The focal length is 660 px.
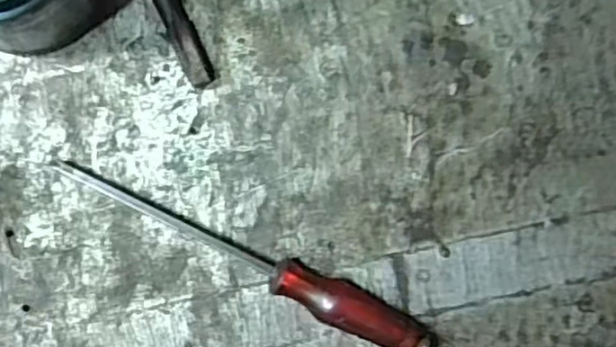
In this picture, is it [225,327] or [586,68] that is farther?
[586,68]

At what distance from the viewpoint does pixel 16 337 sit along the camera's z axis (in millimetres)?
360

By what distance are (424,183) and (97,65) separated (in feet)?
0.653

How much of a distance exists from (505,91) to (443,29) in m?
0.052

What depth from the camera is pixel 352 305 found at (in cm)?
37.4

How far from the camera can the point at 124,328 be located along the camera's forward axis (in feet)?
1.218

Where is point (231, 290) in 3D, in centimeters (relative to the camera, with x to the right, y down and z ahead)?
(-4.5, 6.9, 38.3)

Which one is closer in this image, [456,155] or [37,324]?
[37,324]

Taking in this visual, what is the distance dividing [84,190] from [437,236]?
208 millimetres

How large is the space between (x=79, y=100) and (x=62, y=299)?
4.47 inches

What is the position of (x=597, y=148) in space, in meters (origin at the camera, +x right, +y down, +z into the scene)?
(0.172, -0.013, 0.423)

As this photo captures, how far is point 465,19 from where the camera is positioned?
0.405 meters

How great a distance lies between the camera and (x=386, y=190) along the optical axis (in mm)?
399

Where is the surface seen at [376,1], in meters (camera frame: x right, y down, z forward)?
(0.037, -0.095, 0.396)

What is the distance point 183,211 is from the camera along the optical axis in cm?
37.6

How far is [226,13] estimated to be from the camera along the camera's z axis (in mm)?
380

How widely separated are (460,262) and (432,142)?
0.245 feet

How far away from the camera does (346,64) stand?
39.2 cm

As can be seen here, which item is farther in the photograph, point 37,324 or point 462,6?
point 462,6

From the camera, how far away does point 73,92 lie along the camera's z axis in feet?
1.196

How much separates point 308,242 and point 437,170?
8.8 cm
